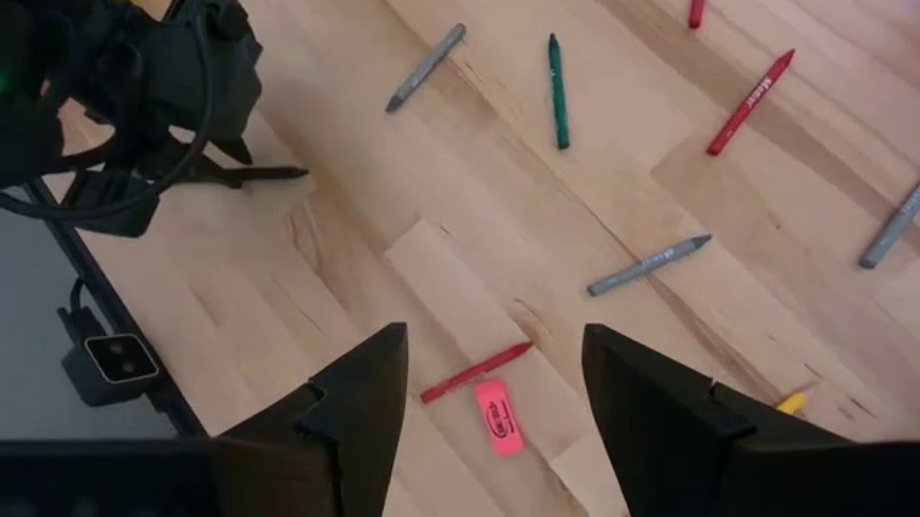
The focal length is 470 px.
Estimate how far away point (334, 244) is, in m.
0.363
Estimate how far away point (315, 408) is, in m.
0.065
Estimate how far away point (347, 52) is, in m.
0.380
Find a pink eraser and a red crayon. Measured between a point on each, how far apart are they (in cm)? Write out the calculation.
Pink eraser: pixel (499, 418), depth ≈ 31.9 cm
Red crayon: pixel (475, 372), depth ≈ 32.7 cm
Gap across the image ≈ 3.4 cm
Depth gap = 32.7 - 31.9 = 0.8 cm
Straight-line distance = √(gap across the image² + depth gap²) = √(3.4² + 0.8²) = 3.5 cm
